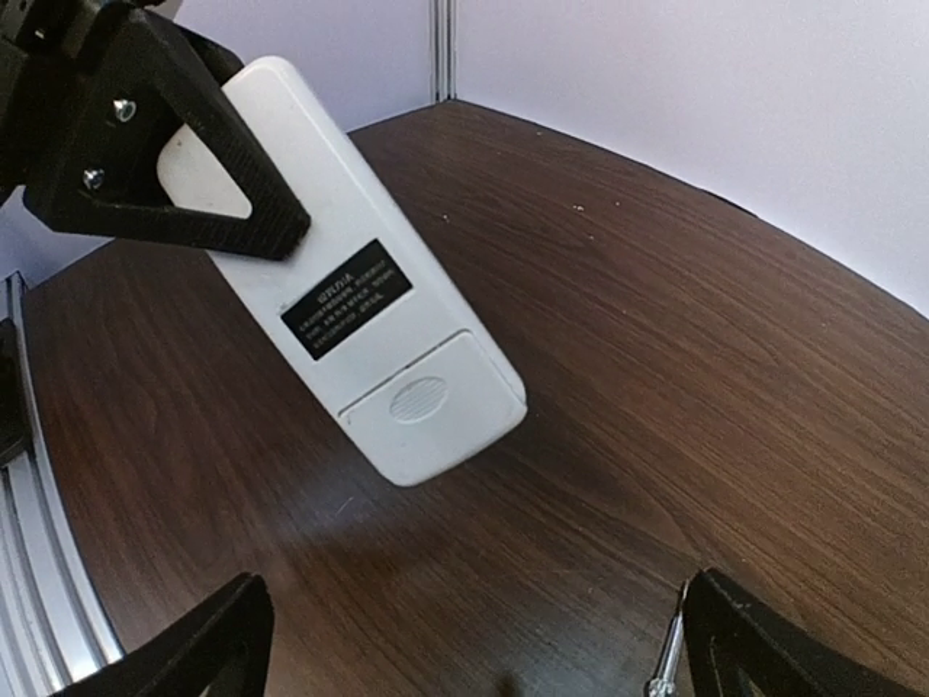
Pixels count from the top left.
Input: am i left of the white remote control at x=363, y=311
Output: no
Input: How far apart are the jaw tips and the screwdriver? [centimeters] A rough figure will do.
Output: approx. 18cm
Input: In gripper-forward terms, how far away is the white remote control from the tips? [centimeters] A rough figure will do.
Output: approx. 6cm
